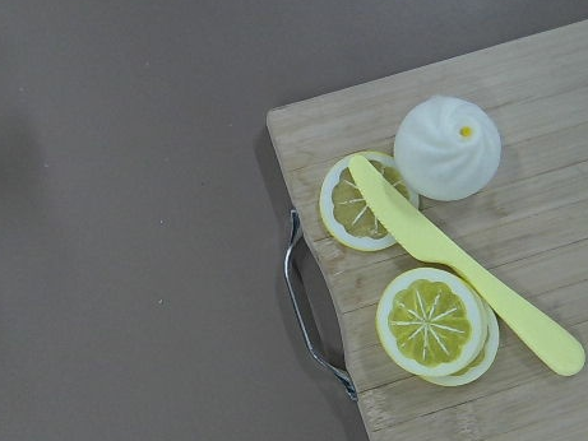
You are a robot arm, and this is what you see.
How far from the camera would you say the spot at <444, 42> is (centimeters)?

Depth: 39.0 cm.

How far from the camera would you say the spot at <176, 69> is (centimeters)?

Depth: 37.5 cm.

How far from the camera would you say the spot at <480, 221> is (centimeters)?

Depth: 35.2 cm.

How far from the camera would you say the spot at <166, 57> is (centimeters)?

Depth: 37.6 cm.

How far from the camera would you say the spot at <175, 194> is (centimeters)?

Depth: 35.9 cm.

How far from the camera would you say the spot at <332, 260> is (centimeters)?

Depth: 34.1 cm.

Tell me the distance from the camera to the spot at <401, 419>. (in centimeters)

I'd estimate 32.5 cm.

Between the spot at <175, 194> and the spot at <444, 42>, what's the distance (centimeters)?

Roughly 19.7 cm in a straight line.

